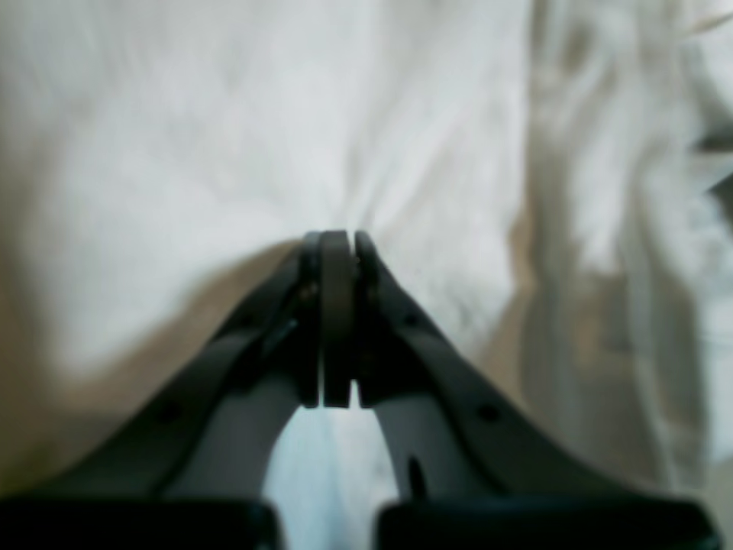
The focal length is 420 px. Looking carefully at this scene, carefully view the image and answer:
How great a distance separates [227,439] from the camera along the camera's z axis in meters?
0.07

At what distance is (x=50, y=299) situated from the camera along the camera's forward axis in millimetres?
118

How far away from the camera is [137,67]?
0.13 m

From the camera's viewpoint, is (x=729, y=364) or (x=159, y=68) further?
(x=729, y=364)

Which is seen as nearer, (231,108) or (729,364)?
(231,108)

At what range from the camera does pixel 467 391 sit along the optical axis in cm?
7.0

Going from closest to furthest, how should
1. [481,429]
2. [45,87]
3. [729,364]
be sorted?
[481,429]
[45,87]
[729,364]

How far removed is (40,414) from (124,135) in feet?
0.29

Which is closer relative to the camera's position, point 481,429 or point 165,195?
point 481,429

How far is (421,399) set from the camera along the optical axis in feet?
0.24

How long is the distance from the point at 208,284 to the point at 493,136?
0.11 metres

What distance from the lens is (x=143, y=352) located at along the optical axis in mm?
124

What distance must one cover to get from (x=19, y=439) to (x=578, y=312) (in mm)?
188

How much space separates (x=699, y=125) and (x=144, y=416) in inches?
8.93

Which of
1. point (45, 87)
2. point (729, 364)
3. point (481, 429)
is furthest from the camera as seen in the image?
point (729, 364)

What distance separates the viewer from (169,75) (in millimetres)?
129

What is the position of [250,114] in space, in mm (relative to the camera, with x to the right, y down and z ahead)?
(-39, -54, 136)

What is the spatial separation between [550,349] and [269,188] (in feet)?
0.38

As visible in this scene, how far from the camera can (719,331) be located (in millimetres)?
185

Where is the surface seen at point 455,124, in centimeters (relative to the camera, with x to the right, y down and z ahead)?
(3.2, -5.4, 15.3)

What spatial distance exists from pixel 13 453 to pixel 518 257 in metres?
0.17

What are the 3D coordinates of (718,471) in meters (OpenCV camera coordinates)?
(0.147, 0.082, 0.182)

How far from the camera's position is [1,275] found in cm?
11.4
